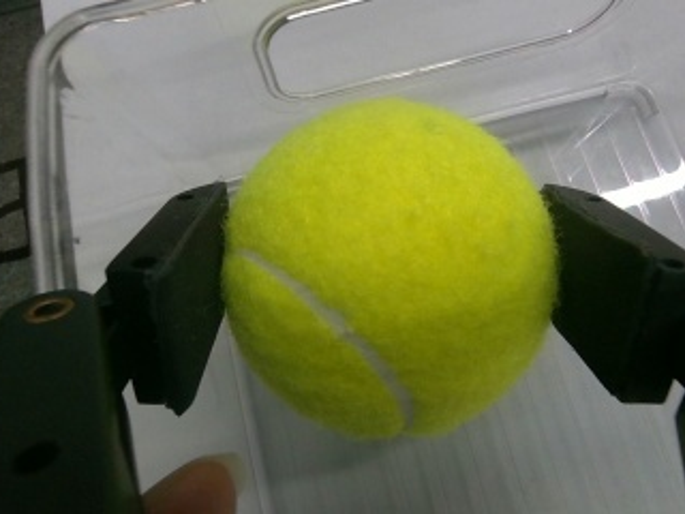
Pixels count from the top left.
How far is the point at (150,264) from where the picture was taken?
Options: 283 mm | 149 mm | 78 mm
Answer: 78 mm
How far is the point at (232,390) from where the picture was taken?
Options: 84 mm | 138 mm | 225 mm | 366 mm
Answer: 138 mm
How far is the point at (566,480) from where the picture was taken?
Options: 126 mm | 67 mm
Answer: 126 mm
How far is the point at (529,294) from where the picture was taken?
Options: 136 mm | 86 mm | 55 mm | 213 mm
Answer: 86 mm
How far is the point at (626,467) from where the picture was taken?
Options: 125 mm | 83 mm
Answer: 125 mm
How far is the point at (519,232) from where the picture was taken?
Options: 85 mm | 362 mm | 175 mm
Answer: 85 mm
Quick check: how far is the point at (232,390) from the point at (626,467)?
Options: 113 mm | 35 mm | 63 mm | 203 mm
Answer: 113 mm
